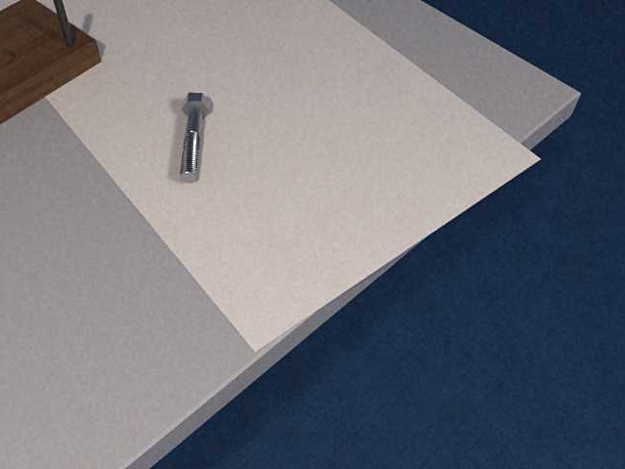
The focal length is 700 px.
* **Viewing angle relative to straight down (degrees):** 37
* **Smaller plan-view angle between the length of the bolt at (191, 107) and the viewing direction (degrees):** 5
